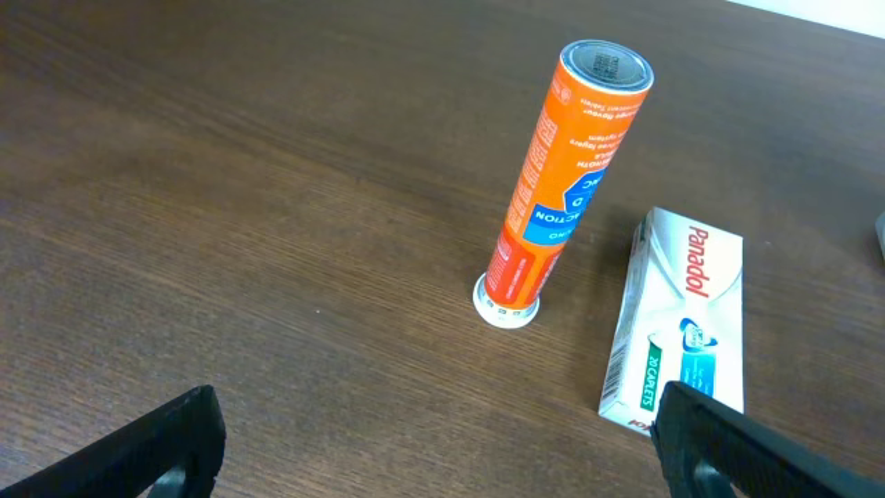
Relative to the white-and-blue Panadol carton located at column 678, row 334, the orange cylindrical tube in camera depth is closer.
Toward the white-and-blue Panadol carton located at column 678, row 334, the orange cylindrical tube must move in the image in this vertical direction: down.
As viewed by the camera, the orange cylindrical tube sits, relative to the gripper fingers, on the right.
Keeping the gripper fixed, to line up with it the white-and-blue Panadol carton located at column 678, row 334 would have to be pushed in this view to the left.
